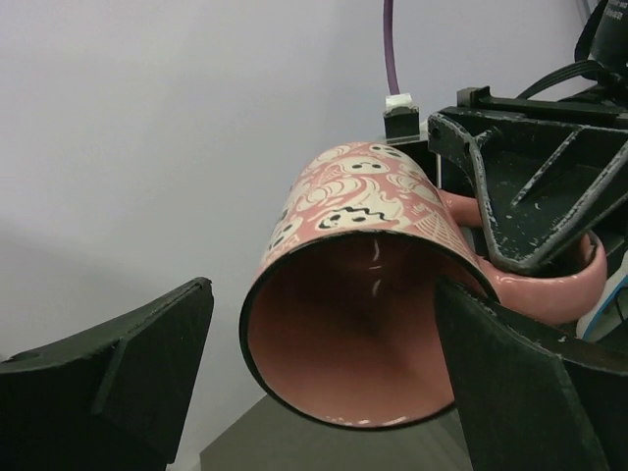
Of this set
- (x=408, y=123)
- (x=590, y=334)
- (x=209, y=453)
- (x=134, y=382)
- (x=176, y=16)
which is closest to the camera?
(x=134, y=382)

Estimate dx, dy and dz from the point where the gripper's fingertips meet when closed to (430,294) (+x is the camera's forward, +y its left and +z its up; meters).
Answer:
(0.011, -0.046, -0.005)

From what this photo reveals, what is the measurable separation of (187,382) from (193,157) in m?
0.500

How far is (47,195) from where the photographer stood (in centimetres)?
52.0

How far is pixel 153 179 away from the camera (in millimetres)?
560

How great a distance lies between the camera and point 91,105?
0.515 metres

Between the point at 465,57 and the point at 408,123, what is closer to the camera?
the point at 408,123

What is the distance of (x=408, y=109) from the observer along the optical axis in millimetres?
257

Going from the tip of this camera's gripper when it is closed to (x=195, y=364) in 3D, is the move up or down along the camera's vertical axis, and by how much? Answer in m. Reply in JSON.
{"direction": "down", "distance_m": 0.025}

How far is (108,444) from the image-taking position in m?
0.079

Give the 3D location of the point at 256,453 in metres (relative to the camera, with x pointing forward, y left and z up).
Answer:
(0.616, 0.101, -0.352)

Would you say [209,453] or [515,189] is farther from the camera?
[209,453]

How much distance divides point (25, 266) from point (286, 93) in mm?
451

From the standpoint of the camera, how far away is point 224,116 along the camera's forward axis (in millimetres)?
575

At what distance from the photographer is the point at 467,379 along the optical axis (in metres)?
0.114

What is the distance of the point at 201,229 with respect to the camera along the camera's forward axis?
1.974 ft

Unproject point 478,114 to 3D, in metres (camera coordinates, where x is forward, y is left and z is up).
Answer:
(0.191, -0.080, 0.061)

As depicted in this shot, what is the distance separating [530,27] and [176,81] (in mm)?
661

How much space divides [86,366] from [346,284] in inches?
4.83

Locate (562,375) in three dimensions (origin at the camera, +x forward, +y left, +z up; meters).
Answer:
(0.068, -0.044, -0.025)

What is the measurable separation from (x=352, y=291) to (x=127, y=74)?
50.7cm

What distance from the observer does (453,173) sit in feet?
0.719

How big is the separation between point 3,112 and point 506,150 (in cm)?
58.9

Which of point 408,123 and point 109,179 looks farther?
point 109,179

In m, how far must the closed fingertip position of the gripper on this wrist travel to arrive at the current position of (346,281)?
0.034

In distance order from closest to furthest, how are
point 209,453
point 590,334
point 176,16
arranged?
point 590,334 < point 176,16 < point 209,453

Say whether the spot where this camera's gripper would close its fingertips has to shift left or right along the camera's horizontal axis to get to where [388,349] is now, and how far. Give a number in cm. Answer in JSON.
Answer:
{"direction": "right", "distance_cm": 2.7}
